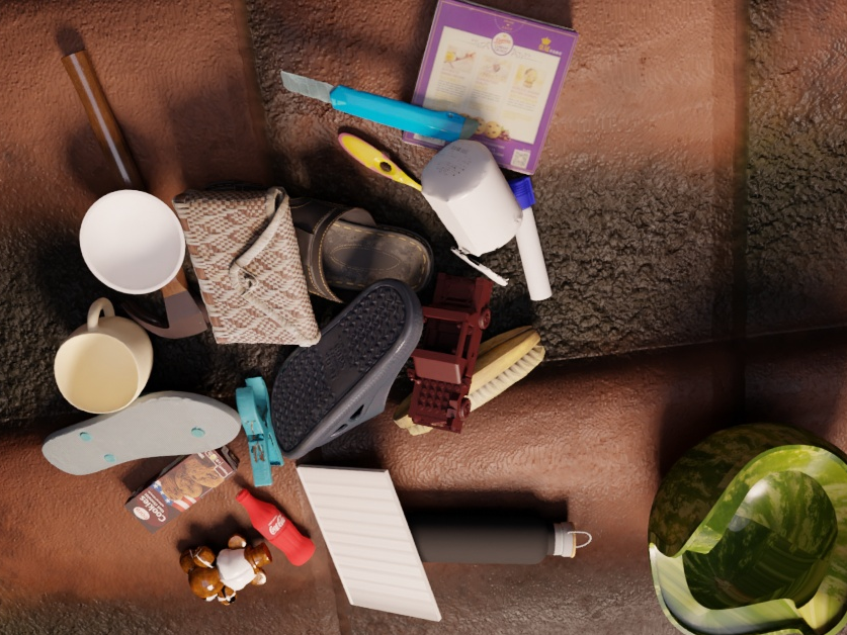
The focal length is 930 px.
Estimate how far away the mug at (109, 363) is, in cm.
104.4
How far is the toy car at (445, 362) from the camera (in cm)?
100.3
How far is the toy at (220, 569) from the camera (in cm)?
116.9
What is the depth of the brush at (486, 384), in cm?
105.7
